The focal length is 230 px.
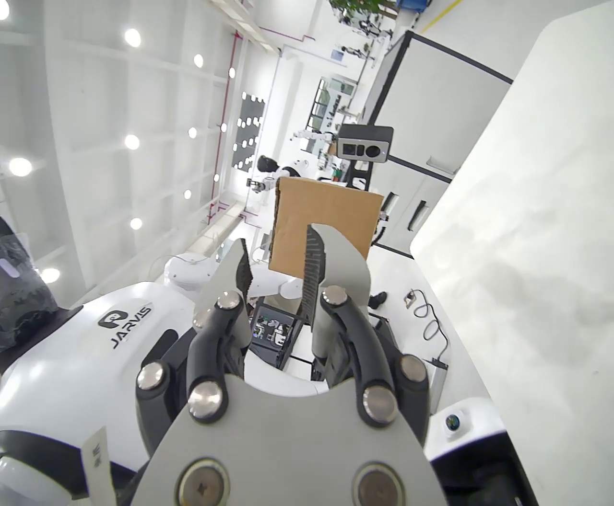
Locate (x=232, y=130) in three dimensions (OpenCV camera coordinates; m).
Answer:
(-1.845, -3.297, 6.394)

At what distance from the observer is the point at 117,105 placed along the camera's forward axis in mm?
3479

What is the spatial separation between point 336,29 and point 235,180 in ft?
15.073

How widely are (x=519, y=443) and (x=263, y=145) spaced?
7196mm

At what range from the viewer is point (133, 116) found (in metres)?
3.785

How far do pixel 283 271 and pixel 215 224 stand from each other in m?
7.045

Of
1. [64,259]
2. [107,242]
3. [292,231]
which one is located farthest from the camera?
[107,242]

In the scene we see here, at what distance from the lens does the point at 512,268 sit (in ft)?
1.168

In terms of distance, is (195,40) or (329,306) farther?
(195,40)

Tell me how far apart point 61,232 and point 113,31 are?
306.4 cm

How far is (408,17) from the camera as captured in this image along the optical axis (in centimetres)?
397.5

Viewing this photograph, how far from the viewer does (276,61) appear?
5796 millimetres

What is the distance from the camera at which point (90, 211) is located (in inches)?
141.10

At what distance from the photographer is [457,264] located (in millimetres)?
480

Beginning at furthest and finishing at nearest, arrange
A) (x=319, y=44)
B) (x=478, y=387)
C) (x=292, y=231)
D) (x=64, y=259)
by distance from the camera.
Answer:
(x=319, y=44) → (x=64, y=259) → (x=478, y=387) → (x=292, y=231)

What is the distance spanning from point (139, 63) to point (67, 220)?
108.56 inches

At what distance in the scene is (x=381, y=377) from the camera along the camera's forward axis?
0.207ft

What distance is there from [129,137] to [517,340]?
5.162m

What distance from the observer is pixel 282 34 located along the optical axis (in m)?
5.499

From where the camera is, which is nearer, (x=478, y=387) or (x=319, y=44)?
(x=478, y=387)

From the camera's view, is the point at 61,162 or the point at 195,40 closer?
the point at 61,162

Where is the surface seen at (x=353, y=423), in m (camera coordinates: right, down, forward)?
(0.013, 0.043, 0.055)

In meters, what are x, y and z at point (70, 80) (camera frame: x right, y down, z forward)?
(-2.993, -2.218, 2.762)
